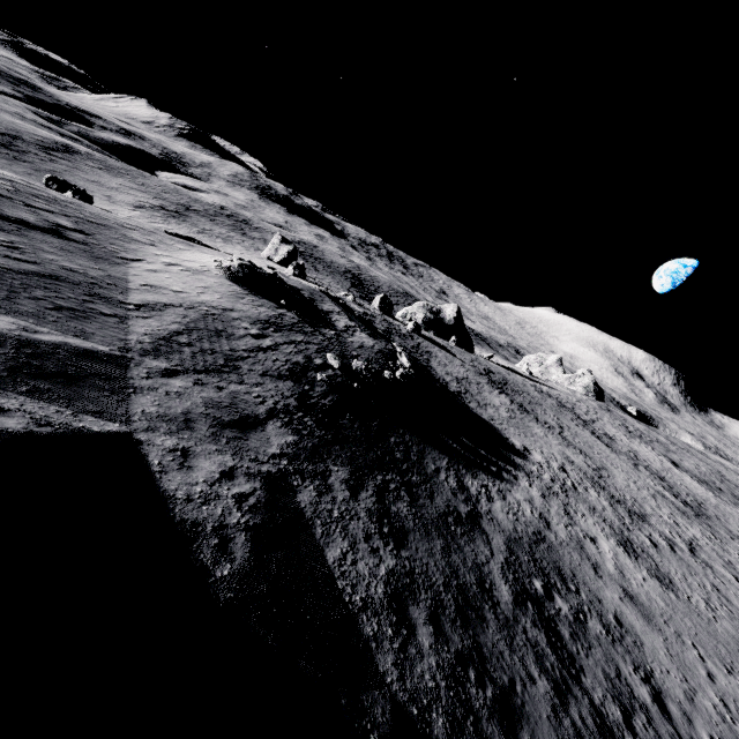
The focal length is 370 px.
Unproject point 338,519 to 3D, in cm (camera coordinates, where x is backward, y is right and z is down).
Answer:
(-980, -81, 396)

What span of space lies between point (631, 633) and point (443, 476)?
27.0ft

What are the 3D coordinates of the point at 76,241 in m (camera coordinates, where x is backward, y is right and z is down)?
(-15.51, -12.29, -5.36)

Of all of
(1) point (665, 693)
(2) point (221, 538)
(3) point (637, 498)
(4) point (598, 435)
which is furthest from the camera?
(4) point (598, 435)

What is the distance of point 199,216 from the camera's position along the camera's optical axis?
67250 mm

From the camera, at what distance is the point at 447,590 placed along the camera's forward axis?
384 inches

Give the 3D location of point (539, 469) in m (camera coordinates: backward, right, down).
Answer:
(-24.16, 11.13, 6.53)

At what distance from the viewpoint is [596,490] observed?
25.9 m

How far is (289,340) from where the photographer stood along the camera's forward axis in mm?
18125

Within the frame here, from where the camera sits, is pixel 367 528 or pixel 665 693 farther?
pixel 665 693

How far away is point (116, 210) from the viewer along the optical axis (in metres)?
46.8

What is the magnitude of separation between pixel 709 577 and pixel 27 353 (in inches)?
1282

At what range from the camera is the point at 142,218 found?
160 ft

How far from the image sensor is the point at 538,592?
12.4 m

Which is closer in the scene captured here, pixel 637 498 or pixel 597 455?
pixel 637 498

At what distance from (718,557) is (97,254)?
134 feet

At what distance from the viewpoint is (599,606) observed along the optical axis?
13594 mm

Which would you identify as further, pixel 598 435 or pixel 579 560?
pixel 598 435

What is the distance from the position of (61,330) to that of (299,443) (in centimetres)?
728

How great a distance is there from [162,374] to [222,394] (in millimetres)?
1805

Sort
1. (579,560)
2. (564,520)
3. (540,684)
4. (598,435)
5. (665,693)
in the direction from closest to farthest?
(540,684)
(665,693)
(579,560)
(564,520)
(598,435)

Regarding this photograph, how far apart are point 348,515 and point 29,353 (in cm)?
834

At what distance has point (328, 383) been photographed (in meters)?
17.0
